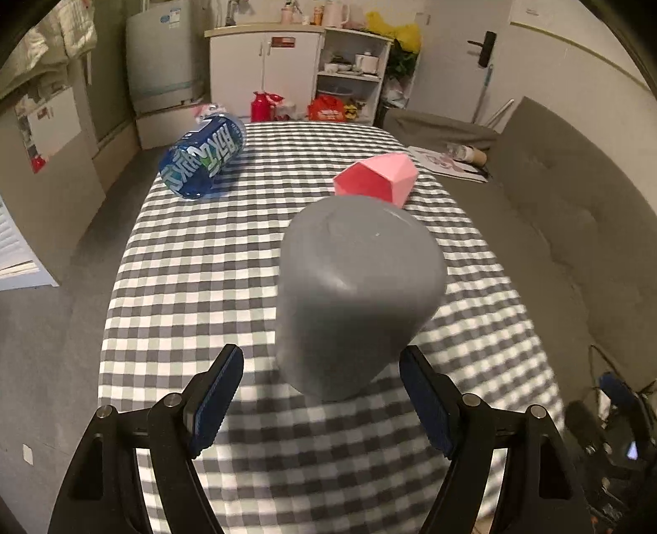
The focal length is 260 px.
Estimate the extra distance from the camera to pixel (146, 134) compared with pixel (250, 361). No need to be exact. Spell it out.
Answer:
One thousand one hundred forty-two millimetres.
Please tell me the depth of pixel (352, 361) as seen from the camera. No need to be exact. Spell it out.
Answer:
Ninety-two millimetres.
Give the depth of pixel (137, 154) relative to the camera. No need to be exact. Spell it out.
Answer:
One thousand three hundred fourteen millimetres.
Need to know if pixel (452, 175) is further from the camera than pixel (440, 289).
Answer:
Yes.
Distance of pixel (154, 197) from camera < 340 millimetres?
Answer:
Yes.
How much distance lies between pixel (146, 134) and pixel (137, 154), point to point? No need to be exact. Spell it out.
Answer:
One hundred sixty millimetres.
